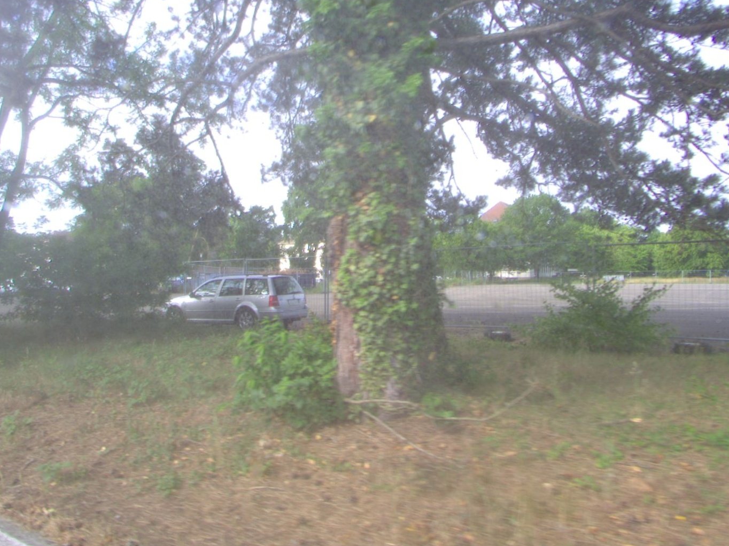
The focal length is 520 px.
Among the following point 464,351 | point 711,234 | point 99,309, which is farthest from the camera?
point 99,309

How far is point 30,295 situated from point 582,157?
487 inches

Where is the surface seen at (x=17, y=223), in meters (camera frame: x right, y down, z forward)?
(-6.50, -0.90, 9.49)

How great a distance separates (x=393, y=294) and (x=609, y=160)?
30.2 feet

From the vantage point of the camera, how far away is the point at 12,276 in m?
9.25

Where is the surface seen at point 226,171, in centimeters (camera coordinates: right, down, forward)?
(-292, -206, 1091)

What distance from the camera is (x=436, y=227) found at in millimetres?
4306

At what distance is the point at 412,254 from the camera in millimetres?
3910

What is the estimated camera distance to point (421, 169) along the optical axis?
4.12 m

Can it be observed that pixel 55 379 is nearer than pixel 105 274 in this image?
Yes

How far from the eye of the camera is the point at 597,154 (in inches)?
460

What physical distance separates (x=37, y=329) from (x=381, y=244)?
34.2 feet

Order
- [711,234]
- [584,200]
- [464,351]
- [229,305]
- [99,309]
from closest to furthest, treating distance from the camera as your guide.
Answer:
[464,351], [711,234], [99,309], [584,200], [229,305]

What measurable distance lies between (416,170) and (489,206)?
10.3 metres

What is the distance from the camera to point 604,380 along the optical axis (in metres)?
5.99

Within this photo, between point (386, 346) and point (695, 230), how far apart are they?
7241mm

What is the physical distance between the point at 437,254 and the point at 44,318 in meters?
9.90

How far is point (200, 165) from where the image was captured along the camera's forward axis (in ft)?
32.5

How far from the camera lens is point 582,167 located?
12.8 m

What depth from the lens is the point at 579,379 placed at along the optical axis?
19.5 ft

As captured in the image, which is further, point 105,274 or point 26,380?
point 105,274

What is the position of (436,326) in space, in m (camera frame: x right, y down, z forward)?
(0.56, 0.41, 4.19)

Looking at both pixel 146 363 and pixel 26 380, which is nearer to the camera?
pixel 26 380
